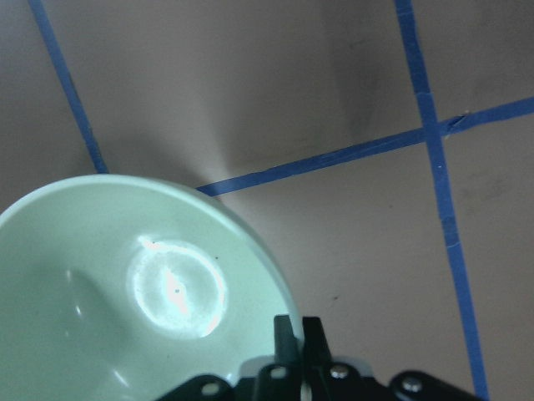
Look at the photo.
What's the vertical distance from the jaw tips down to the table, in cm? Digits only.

14.0

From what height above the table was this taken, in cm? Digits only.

27.7

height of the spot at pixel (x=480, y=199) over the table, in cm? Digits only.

0.0

